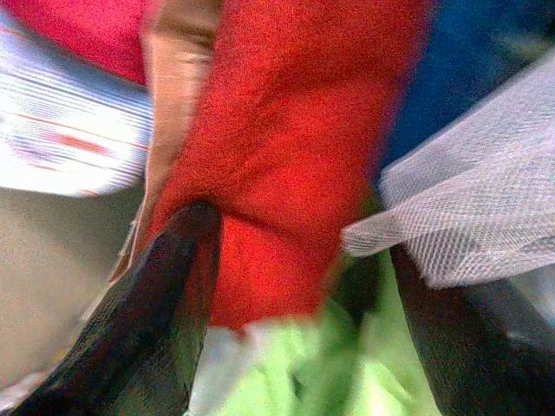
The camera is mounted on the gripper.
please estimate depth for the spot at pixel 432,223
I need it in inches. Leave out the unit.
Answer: 2.8
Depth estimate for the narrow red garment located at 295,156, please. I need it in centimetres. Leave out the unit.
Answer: 10.0
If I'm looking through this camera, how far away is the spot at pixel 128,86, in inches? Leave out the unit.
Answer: 4.1
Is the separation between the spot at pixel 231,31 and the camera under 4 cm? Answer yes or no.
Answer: no
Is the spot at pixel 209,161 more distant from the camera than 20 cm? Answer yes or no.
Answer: no
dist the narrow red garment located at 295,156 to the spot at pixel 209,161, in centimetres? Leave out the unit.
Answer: 2.4
